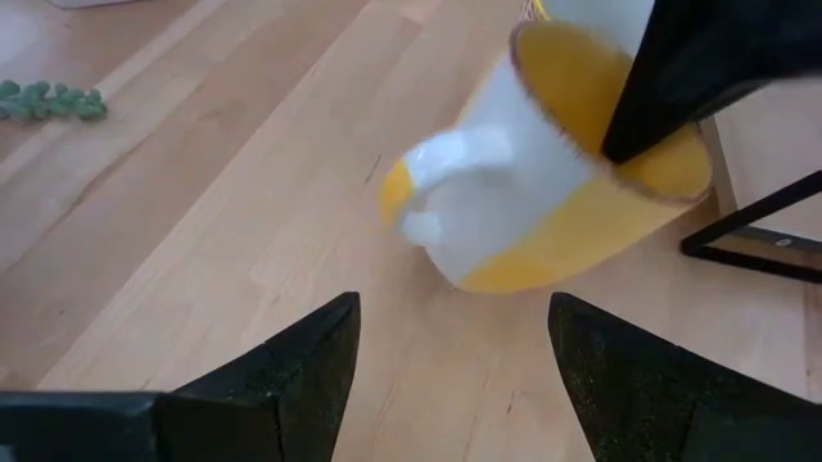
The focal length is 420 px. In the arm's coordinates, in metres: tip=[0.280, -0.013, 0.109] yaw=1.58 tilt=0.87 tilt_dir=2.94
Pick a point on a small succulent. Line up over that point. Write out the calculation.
Small succulent: pixel (27, 103)
Where the gripper would land: (381, 379)
Error right in the image ≈ -0.198 m
Error up in the image ≈ 0.133 m
Image right, in the arm's axes = (cos(yaw), sin(yaw)) = (cos(1.58), sin(1.58)) = (-0.009, 1.000)
Image up, in the arm's axes = (-sin(yaw), cos(yaw)) = (-1.000, -0.009)
Move = error right * image right + error up * image up = -0.198 * (-0.009, 1.000) + 0.133 * (-1.000, -0.009) = (-0.131, -0.199) m
Target = tip + move = (0.280, -0.013) + (-0.131, -0.199) = (0.149, -0.212) m
Length of the move = sqrt((-0.131)^2 + (-0.199)^2) = 0.238 m
Lined up already (within 0.02 m)? 0.238 >= 0.02, so no
